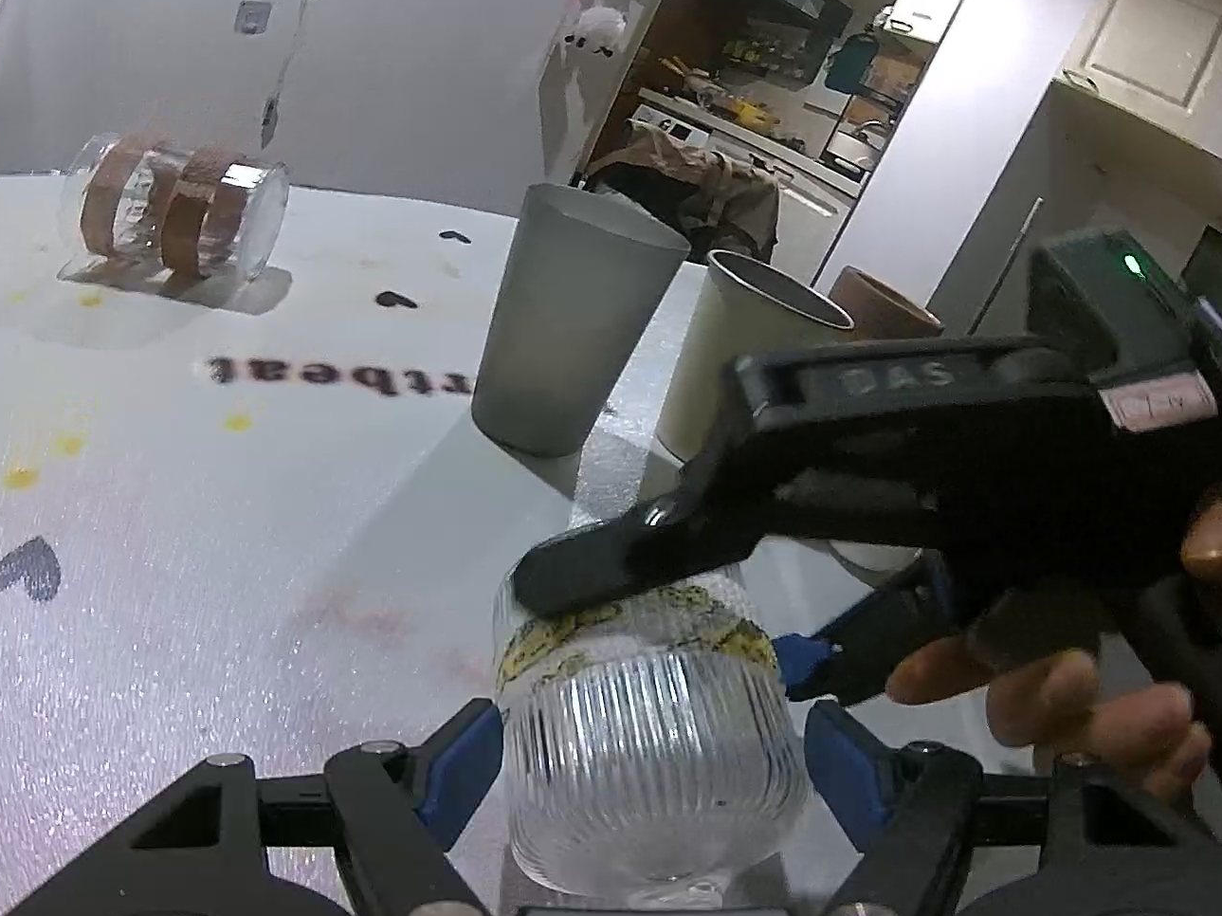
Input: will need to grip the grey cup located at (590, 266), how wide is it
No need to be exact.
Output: 0.06 m
